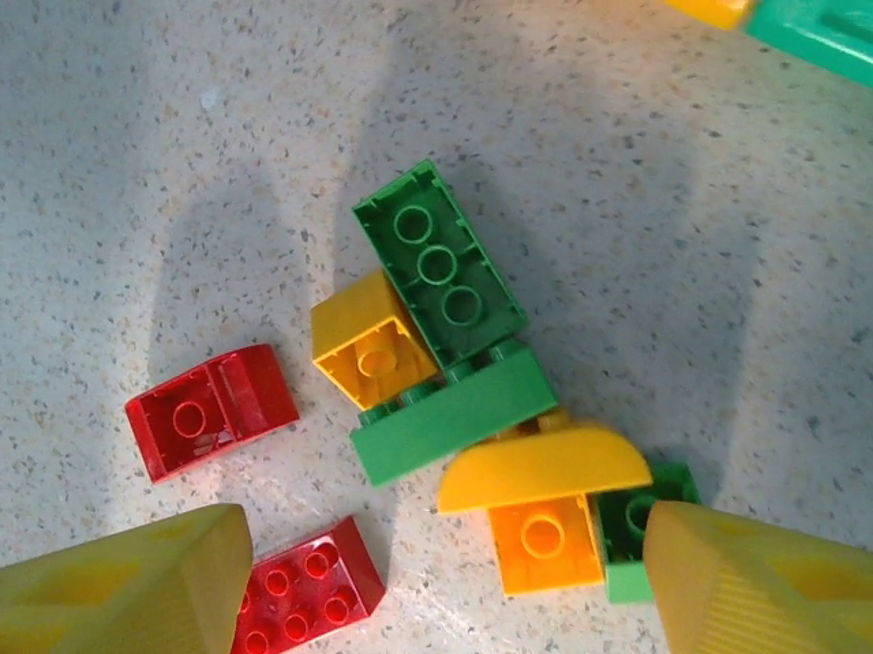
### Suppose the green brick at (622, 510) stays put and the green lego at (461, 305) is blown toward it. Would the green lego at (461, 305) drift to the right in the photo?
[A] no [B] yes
B

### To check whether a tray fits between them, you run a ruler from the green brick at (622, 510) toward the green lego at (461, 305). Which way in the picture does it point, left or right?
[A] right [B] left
B

